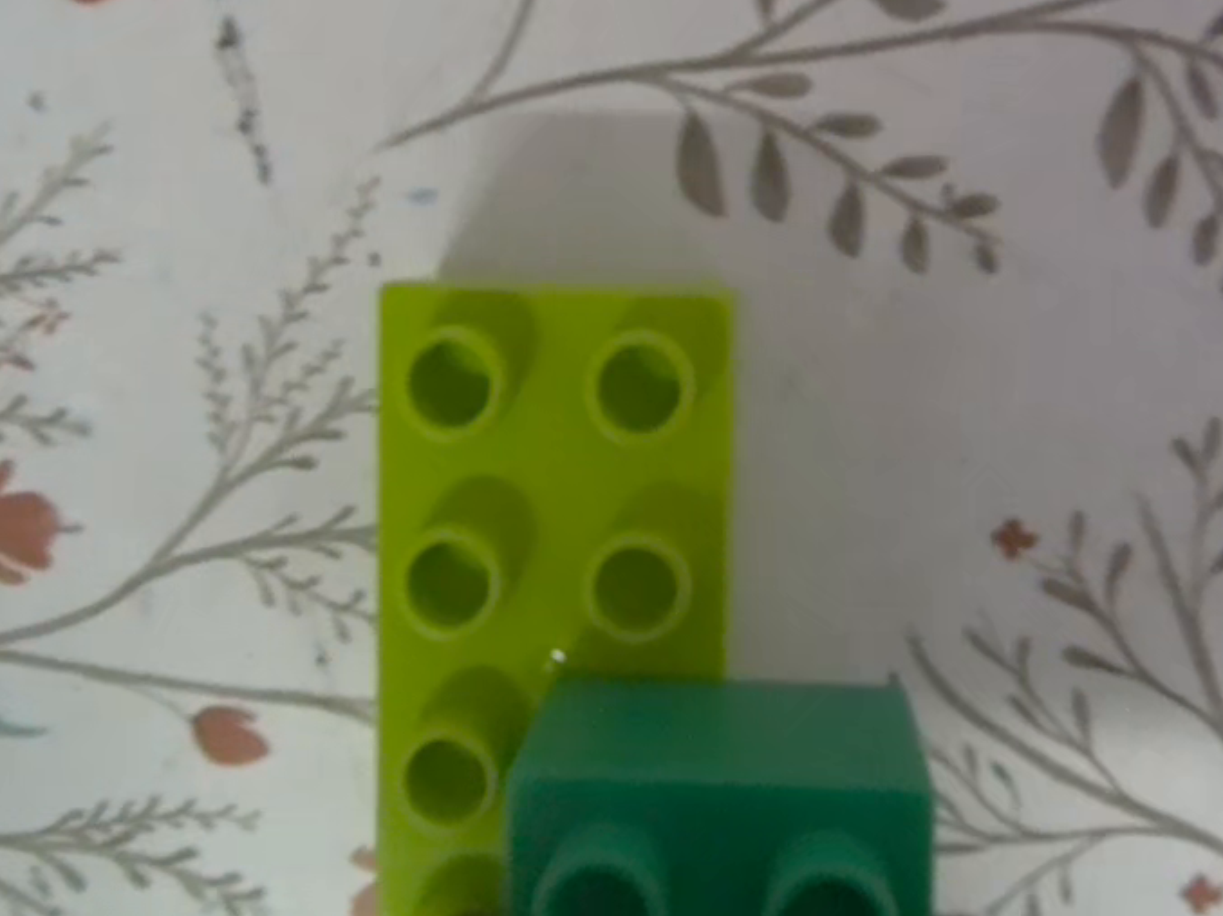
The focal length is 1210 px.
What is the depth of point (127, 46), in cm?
12.6
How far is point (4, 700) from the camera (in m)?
0.13
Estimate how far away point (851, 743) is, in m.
0.10
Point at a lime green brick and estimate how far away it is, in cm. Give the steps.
Position in the image: (555, 401)
Edges: (379, 651), (722, 653)
Apparent size = sqrt((722 - 379)**2 + (653 - 651)**2) = 343 px
Physical size ~ 3.0 cm
Depth = focal length * physical size / apparent size = 1210 * 3.0 / 343 = 10.6 cm
